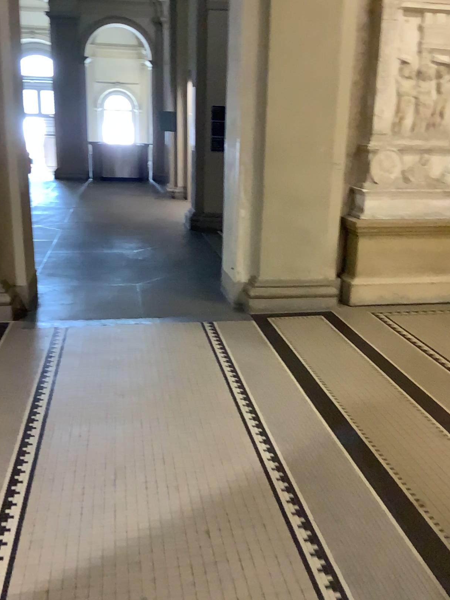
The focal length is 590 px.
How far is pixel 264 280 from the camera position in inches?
196

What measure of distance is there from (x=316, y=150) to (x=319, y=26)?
0.93m

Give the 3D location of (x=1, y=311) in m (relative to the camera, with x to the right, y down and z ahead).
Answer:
(-1.76, 0.09, 4.67)

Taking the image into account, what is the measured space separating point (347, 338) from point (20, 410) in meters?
2.38

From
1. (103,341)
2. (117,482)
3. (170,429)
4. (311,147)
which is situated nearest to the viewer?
(117,482)

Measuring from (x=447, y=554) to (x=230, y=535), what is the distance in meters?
0.80

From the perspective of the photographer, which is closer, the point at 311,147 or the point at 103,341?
the point at 103,341

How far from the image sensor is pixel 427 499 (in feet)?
8.30

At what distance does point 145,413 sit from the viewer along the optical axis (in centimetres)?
321

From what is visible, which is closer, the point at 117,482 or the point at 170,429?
the point at 117,482

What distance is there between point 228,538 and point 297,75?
3.53 meters

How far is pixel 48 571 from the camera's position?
209 cm

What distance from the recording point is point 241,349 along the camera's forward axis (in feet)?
13.6

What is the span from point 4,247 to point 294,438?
278 cm

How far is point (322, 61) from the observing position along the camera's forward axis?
14.7 feet

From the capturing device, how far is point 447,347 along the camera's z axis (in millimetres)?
4301

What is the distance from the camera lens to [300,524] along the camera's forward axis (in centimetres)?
234

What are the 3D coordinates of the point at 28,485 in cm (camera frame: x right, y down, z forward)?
(-84, 80, 256)

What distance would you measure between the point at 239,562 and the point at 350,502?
1.97 ft

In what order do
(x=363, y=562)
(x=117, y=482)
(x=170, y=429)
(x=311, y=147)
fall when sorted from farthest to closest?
(x=311, y=147), (x=170, y=429), (x=117, y=482), (x=363, y=562)

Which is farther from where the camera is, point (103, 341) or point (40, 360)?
point (103, 341)

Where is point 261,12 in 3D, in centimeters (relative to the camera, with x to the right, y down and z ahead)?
(28, -223, 449)

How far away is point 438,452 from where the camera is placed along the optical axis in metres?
2.89
